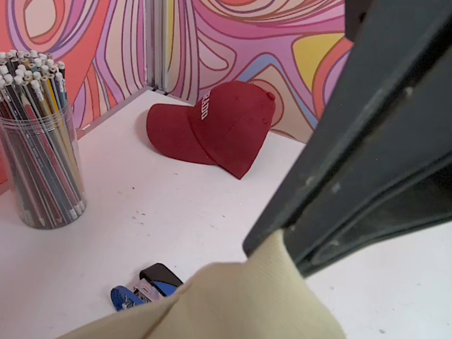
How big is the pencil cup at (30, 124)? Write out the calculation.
Real span ≈ 20.0 cm
Edges: (18, 51), (48, 228)
Span in pixels = √((48 - 18)² + (228 - 51)²) = 180 px
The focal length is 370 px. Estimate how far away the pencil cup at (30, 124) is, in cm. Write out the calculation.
Distance from the camera = focal length × real span / span in pixels = 370 × 20.0 / 180 = 41.1 cm
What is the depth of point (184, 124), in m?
0.627
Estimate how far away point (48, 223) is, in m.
0.466
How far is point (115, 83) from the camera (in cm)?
72.7
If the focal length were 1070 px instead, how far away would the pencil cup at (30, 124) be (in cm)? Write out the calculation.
Distance from the camera = focal length × real span / span in pixels = 1070 × 20.0 / 180 = 118.9 cm
